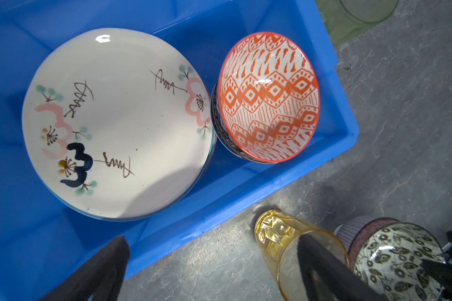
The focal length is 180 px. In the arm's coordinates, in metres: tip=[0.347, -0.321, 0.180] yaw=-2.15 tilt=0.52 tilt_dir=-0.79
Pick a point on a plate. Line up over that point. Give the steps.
Plate: pixel (119, 123)
Going straight down, the gripper lands at: (194, 190)
Offset right in the image ≈ -0.092 m
Offset up in the image ≈ 0.083 m
Image right, in the arm's axes = (cos(yaw), sin(yaw)) = (cos(-2.15), sin(-2.15)) = (-0.547, -0.837)
Image up, in the arm's axes = (-sin(yaw), cos(yaw)) = (0.837, -0.547)
Move = offset right × image right + offset up × image up = -0.092 × (-0.547, -0.837) + 0.083 × (0.837, -0.547) = (0.120, 0.032) m
Target = tip + move = (0.347, -0.321) + (0.120, 0.032) = (0.467, -0.289) m
Length of the move = √(0.120² + 0.032²) = 0.124 m
Already lined up (within 0.02 m)? 0.124 ≥ 0.02, so no
